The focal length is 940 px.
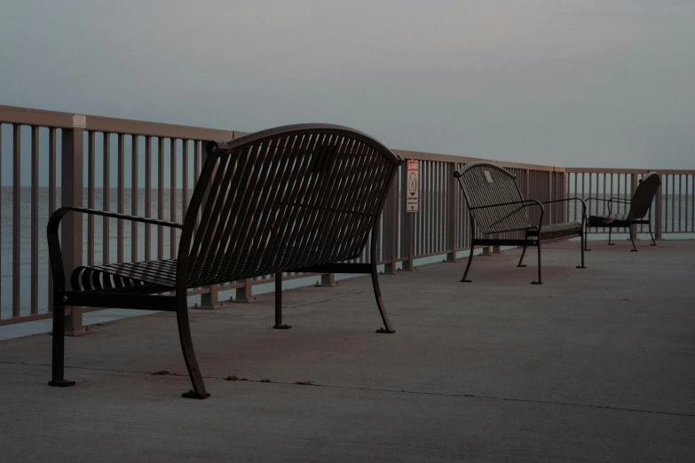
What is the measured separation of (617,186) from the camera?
13.5m

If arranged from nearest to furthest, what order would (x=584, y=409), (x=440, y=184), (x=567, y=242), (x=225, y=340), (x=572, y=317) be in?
(x=584, y=409)
(x=225, y=340)
(x=572, y=317)
(x=440, y=184)
(x=567, y=242)

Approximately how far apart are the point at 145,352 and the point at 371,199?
48.1 inches

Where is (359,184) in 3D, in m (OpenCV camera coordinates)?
(0.05, -0.20, 4.10)

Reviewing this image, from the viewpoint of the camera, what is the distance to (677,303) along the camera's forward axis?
5.60m

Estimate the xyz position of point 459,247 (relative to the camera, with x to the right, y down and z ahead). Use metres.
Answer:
(1.16, 0.17, 9.68)

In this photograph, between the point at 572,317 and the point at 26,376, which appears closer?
the point at 26,376

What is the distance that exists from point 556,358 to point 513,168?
23.3ft

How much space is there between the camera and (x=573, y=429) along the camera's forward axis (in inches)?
103

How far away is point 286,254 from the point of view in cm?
372

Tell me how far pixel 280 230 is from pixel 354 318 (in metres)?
1.41

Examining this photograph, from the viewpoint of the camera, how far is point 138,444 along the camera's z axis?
2412 millimetres

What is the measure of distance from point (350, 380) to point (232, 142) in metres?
0.95

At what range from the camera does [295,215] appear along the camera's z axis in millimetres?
3664

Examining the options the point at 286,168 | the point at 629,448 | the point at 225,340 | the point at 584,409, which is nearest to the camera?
the point at 629,448

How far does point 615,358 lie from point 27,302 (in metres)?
4.77

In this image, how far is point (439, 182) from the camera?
8.93 meters

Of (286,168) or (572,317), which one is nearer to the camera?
(286,168)

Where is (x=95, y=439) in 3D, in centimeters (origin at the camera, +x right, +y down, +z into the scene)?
(-66, 55, 246)

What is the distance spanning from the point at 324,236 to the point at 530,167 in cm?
786

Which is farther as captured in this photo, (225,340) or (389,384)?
(225,340)

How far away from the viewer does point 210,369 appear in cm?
347

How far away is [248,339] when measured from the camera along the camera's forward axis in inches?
166
